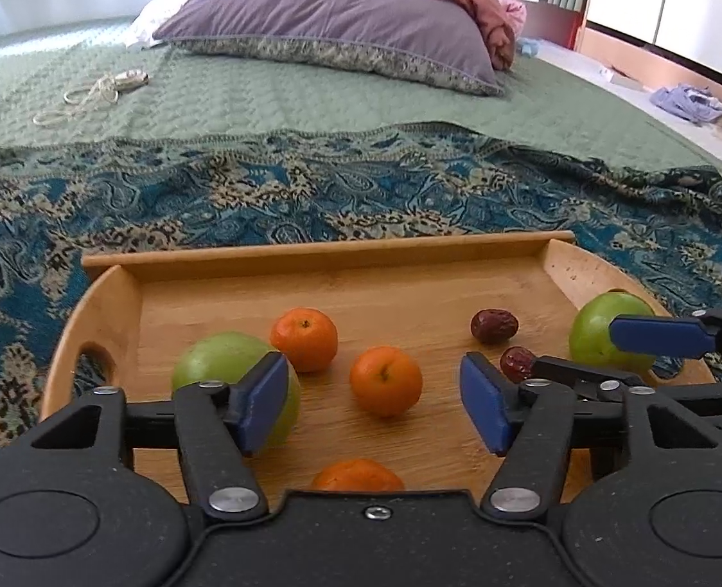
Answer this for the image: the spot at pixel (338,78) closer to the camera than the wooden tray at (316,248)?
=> Nope
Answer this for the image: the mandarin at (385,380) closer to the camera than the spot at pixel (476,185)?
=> Yep
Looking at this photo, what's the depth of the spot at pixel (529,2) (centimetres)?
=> 146.6 cm
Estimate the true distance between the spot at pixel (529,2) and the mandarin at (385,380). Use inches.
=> 70.1 in
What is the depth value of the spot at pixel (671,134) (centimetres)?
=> 75.8 cm
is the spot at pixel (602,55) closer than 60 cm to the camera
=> Nope
